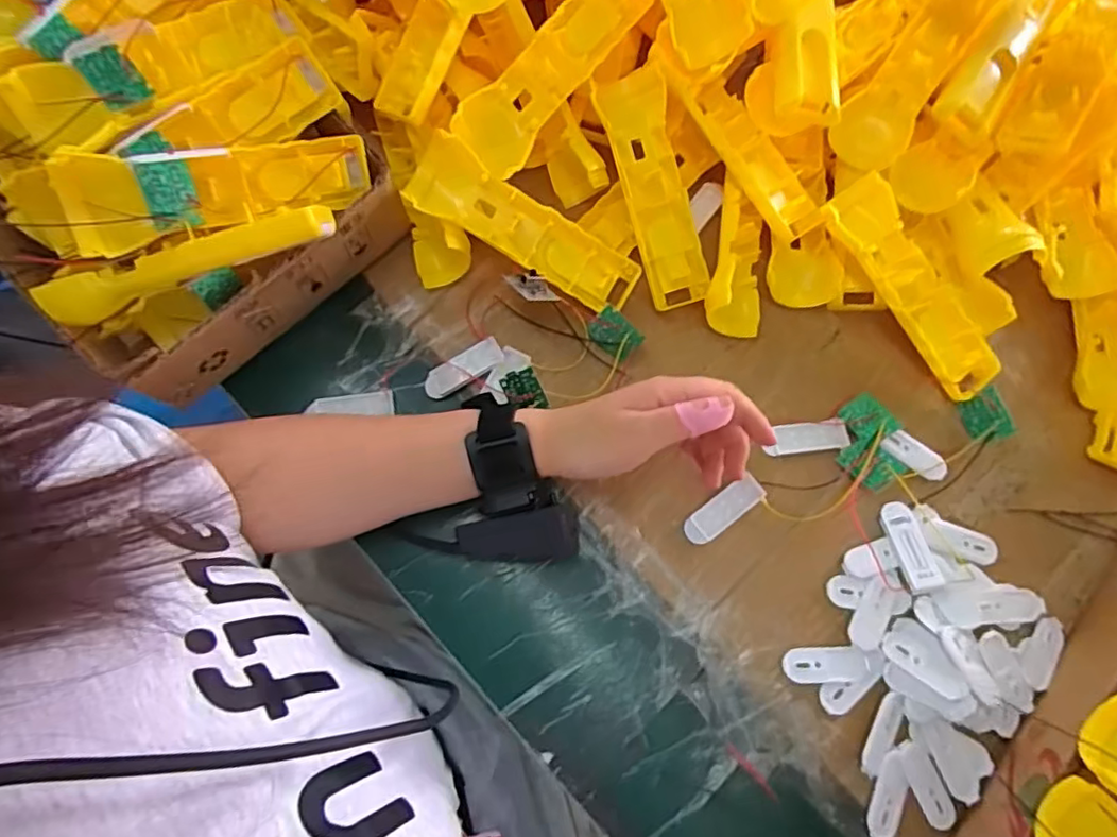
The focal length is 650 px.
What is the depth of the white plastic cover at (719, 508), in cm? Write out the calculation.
Edges: (687, 539), (758, 482)
True span ≈ 6.0 cm
Span in the image = √((758 - 687)² + (539 - 482)²) = 91 px
Distance from the camera = focal length · true span / span in the image = 650 · 6.0 / 91 = 42.9 cm
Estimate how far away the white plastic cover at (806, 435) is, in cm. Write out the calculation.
Edges: (763, 448), (849, 437)
True span ≈ 5.9 cm
Span in the image = √((849 - 763)² + (448 - 437)²) = 87 px
Distance from the camera = focal length · true span / span in the image = 650 · 5.9 / 87 = 44.1 cm
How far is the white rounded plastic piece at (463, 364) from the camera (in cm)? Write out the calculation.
Edges: (425, 392), (501, 347)
True span ≈ 6.0 cm
Span in the image = √((501 - 425)² + (392 - 347)²) = 88 px
Distance from the camera = focal length · true span / span in the image = 650 · 6.0 / 88 = 44.3 cm
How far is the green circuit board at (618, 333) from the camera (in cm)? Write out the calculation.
Edges: (595, 315), (631, 352)
True span ≈ 3.6 cm
Span in the image = √((631 - 595)² + (352 - 315)²) = 52 px
Distance from the camera = focal length · true span / span in the image = 650 · 3.6 / 52 = 45.0 cm
